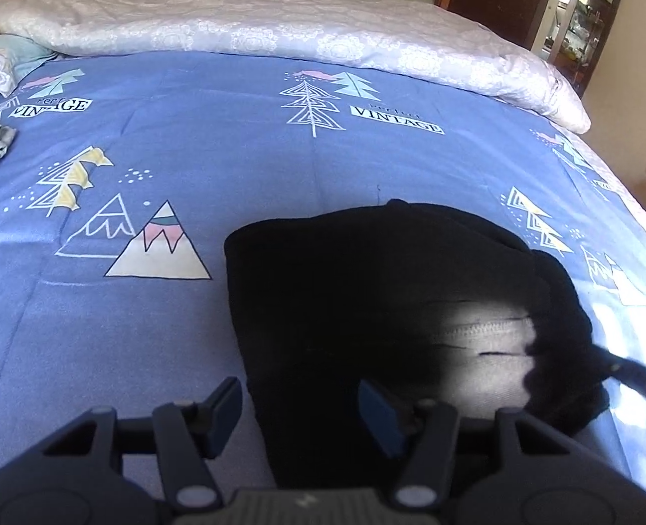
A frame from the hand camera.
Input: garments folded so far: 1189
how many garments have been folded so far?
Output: 1189 garments have been folded so far.
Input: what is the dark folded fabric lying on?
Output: it's lying on the blue patterned sheet on the bed.
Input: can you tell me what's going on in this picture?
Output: a two-jawed gripper is held over a bed with a blue sheet printed with trees and mountains, with a black piece of fabric in front of it and a pale bedcover along the far edge.
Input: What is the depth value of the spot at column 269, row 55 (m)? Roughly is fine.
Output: 0.71 m
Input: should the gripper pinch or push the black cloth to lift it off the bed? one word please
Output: pinch
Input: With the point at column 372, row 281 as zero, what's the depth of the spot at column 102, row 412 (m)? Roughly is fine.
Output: -0.14 m
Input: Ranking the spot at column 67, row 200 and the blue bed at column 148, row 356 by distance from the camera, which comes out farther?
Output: the spot at column 67, row 200
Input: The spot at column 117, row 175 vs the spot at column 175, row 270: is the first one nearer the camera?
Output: no
